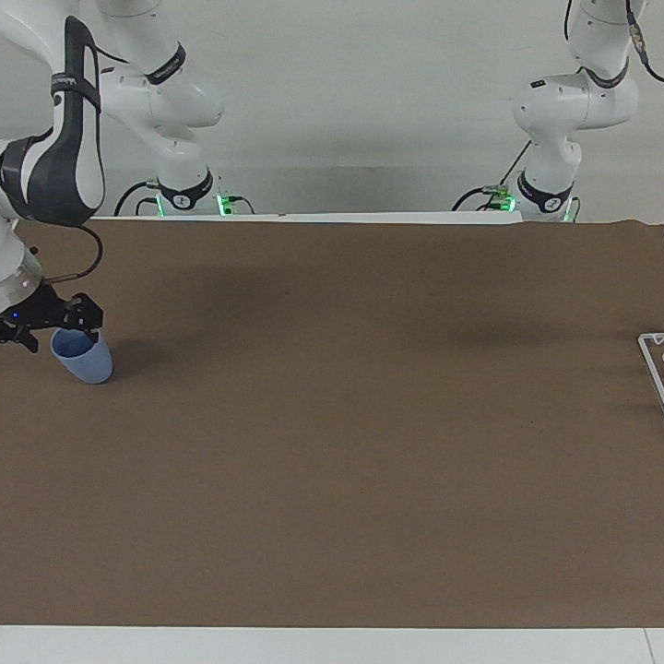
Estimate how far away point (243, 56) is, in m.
1.564
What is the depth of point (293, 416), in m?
0.966
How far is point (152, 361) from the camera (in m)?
1.026
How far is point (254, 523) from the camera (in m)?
0.861
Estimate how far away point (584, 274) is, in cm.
115.9
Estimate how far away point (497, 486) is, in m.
0.902
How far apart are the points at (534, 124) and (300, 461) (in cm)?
79.9
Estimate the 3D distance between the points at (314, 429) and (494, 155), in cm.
129.6
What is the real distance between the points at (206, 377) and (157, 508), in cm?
23.7
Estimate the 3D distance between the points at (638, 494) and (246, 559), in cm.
61.2
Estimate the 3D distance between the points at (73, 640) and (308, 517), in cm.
35.0
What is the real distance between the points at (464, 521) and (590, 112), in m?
0.820
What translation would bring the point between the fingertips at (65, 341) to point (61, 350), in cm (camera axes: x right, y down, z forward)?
-3.5, 1.6, 5.3
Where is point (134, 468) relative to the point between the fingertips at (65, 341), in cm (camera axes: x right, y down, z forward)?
10.0, 20.3, 1.8
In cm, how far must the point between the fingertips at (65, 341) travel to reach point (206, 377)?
23.2
